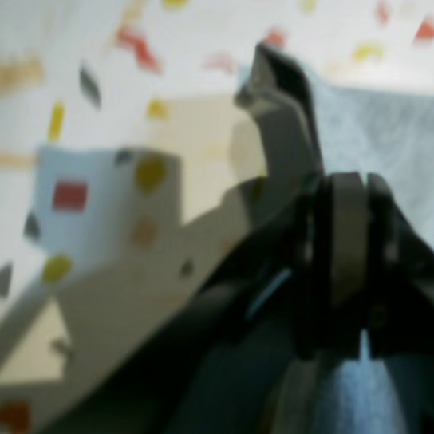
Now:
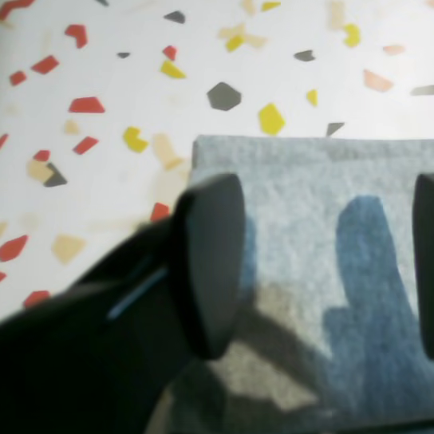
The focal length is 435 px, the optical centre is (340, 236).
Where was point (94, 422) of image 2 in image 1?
on the gripper
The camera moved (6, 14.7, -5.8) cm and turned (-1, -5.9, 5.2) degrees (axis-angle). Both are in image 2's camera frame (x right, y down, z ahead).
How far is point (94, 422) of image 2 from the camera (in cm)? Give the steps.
Match in image 1: it moves with the camera, so can't triangulate
Depth ≈ 6.4 cm
